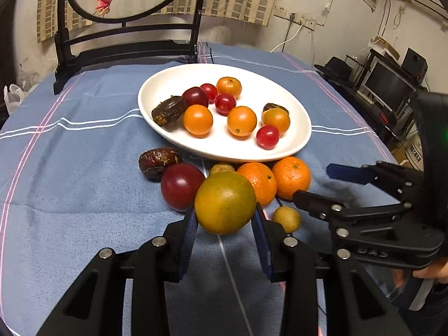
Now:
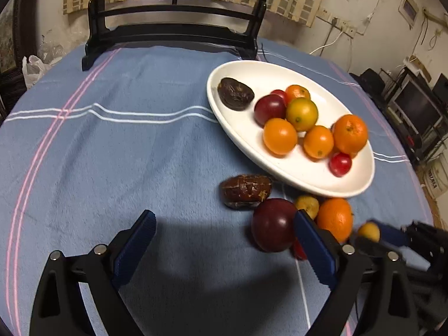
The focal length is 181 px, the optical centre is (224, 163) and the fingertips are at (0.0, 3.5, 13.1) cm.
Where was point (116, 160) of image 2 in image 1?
[74, 156]
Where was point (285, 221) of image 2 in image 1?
[185, 181]
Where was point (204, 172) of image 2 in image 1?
[134, 156]
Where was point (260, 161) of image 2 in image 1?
[175, 141]
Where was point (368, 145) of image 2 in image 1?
[306, 118]
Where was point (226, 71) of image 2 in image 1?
[162, 77]
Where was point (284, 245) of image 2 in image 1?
[189, 203]
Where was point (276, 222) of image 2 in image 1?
[176, 182]
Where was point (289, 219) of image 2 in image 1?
[190, 180]
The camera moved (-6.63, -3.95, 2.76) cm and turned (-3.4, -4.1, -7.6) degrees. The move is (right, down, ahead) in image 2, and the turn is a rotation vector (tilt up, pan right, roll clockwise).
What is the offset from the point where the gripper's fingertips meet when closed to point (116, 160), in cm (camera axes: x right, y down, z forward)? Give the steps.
In image 1: (74, 156)
Lens distortion: too large to triangulate
Depth ≈ 14.9 cm
Right of the camera ≈ -10.1 cm
Down from the camera ≈ -0.2 cm
Offset = (right, down, depth) − fingertips = (-10.1, -0.2, 14.9) − (0.0, 3.5, 13.1) = (-10.1, -3.7, 1.8) cm
Between the fingers? no
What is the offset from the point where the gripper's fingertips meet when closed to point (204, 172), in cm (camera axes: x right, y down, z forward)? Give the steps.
In image 1: (134, 156)
Lens distortion: too large to triangulate
Depth ≈ 16.2 cm
Right of the camera = (x − centre x) × depth / focal length = (204 − 224) × 16.2 / 181 = -1.8 cm
Down from the camera = (y − centre y) × depth / focal length = (172 − 163) × 16.2 / 181 = 0.8 cm
Offset = (right, down, depth) − fingertips = (-1.8, 0.8, 16.2) − (0.0, 3.5, 13.1) = (-1.8, -2.7, 3.1) cm
Between the fingers? no
